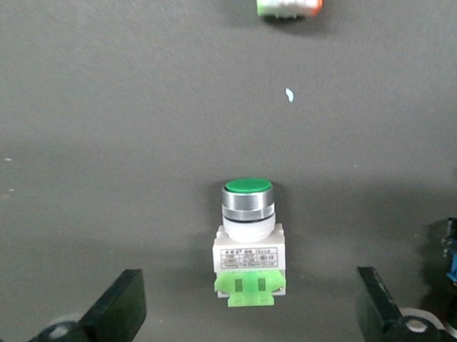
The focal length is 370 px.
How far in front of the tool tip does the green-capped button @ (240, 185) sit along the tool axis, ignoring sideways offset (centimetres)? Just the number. 3.5
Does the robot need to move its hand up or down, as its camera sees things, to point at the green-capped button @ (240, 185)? up
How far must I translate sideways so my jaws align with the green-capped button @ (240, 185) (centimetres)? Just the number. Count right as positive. -0.8
